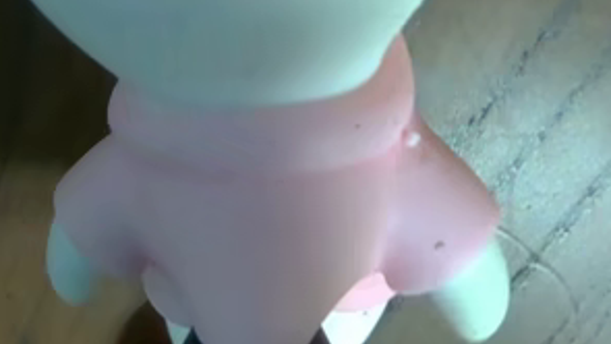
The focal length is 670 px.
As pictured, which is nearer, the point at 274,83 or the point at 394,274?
the point at 274,83

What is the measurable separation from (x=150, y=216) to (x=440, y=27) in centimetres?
5.6

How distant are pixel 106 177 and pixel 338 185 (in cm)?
3.2

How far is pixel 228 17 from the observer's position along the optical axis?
2.85 inches

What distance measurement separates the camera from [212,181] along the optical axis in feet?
0.275

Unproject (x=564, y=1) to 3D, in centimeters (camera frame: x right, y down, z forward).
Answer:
(4.2, -2.8, 11.1)

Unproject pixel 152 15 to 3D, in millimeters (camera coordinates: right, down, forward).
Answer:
(-17, -17, 72)

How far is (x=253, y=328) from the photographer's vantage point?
8.0 cm

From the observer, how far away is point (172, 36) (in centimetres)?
7.4

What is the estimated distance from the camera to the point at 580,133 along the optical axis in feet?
0.399

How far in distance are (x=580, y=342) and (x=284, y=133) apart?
91 millimetres

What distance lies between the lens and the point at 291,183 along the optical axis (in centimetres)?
8.3

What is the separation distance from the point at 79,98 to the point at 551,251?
90mm

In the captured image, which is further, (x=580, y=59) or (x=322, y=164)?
(x=580, y=59)

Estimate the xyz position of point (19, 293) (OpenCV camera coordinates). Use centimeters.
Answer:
(-5.3, 2.2, 12.3)

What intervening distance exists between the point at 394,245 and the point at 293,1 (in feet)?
0.130

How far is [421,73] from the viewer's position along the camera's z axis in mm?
113

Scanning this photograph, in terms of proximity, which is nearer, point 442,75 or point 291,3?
point 291,3

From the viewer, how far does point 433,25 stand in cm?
11.0

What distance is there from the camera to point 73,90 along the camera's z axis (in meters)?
0.107
